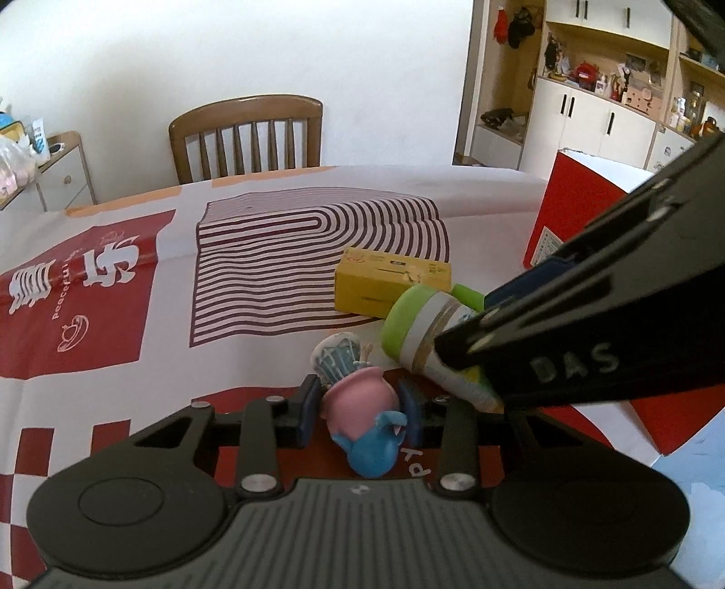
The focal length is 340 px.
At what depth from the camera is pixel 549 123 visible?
5.928 ft

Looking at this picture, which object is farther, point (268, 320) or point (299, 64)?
point (299, 64)

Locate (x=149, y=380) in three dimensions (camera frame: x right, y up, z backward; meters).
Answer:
(-0.118, -0.044, -0.162)

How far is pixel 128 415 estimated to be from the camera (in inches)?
5.66

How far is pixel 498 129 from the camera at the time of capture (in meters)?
2.35

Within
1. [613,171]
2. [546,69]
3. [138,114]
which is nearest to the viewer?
[613,171]

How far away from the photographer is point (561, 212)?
216 millimetres

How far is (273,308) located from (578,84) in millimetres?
2608

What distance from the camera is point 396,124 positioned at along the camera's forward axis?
3.386 ft

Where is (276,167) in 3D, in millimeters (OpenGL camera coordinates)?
(-258, 419, -981)

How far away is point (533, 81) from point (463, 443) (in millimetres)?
2654

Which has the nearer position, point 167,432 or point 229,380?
point 167,432

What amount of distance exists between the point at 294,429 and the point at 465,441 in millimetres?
52

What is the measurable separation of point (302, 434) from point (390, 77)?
3.673 ft

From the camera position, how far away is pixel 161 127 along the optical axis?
0.78 metres

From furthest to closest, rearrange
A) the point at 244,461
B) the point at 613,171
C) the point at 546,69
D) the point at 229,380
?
the point at 546,69, the point at 613,171, the point at 229,380, the point at 244,461

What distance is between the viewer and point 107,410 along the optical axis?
0.14 metres

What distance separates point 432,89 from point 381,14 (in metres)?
0.32

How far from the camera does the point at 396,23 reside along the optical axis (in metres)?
0.79

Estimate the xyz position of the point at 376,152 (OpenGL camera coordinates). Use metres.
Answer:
(0.061, 0.513, -1.080)

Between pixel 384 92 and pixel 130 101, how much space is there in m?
0.79

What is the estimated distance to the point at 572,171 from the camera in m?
0.19
